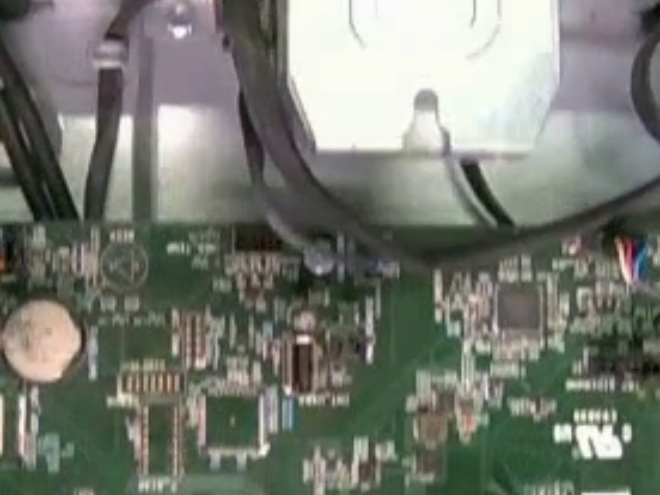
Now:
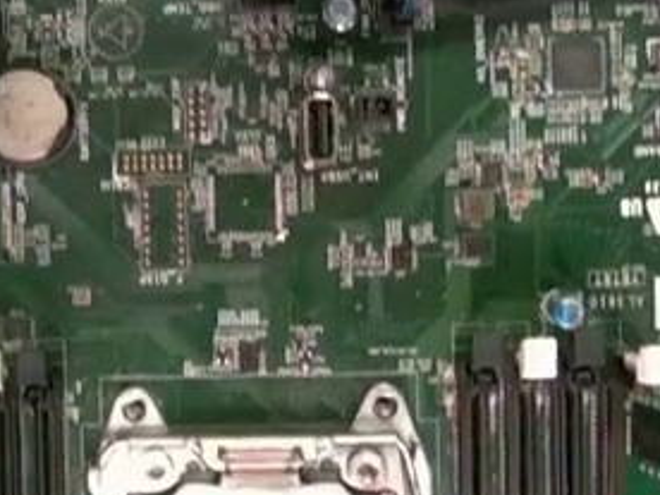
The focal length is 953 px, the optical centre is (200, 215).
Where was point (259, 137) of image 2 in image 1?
[246, 363]
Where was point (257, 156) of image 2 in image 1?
[244, 380]
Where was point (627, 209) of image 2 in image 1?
[559, 434]
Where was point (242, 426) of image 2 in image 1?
out of view
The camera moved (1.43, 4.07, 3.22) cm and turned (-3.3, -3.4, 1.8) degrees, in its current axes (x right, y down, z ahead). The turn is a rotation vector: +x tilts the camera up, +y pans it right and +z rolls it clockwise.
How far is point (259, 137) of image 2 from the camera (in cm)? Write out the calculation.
Match in image 1: (246, 363)
Lens distortion: small
Without the rotation = (246, 363) rotated by (3.3, 3.4, -1.8) degrees = (306, 305)
Disparity in y = 305 − 137 = 168 px
Pixels from centre = 305 − 215 = 90 px
Depth = (focal length × move down − pixels from centre × move ahead) / disparity = (953 × 4.07 − 90 × 3.22) / 168 = (3878.71 − 289.8) / 168 = 3588.91 / 168 = 21.4 cm
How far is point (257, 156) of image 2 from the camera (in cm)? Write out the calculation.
Match in image 1: (244, 380)
Lens distortion: small
Without the rotation = (244, 380) rotated by (3.3, 3.4, -1.8) degrees = (305, 322)
Disparity in y = 322 − 156 = 166 px
Pixels from centre = 322 − 215 = 107 px
Depth = (focal length × move down − pixels from centre × move ahead) / disparity = (953 × 4.07 − 107 × 3.22) / 166 = (3878.71 − 344.54) / 166 = 3534.17 / 166 = 21.3 cm
